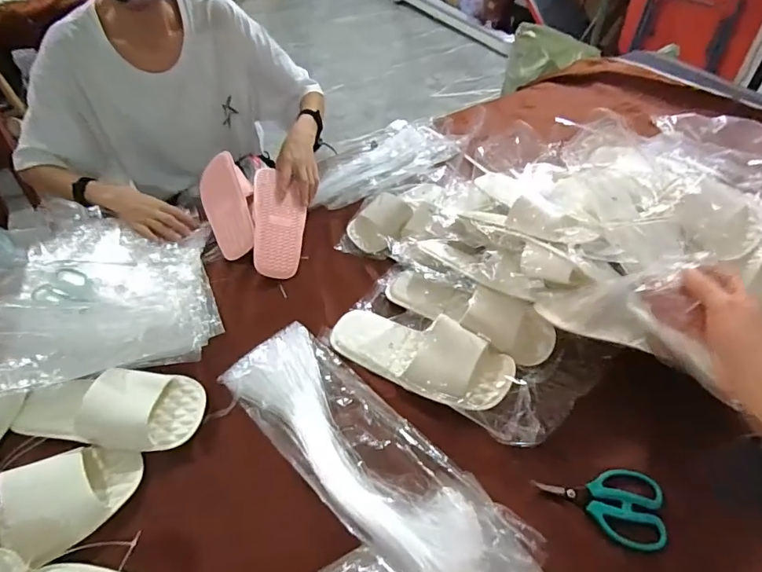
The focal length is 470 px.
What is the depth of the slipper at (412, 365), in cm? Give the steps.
Edges: (348, 312), (506, 394)
Actual span across the view ≈ 25.9 cm
Span in pixels = √((506 − 348)² + (394 − 312)²) = 178 px
Depth = focal length × actual span / span in pixels = 470 × 25.9 / 178 = 68.4 cm
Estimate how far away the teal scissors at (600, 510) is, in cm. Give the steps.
Edges: (533, 482), (667, 544)
Actual span across the view ≈ 17.6 cm
Span in pixels = √((667 − 533)² + (544 − 482)²) = 148 px
Depth = focal length × actual span / span in pixels = 470 × 17.6 / 148 = 55.9 cm
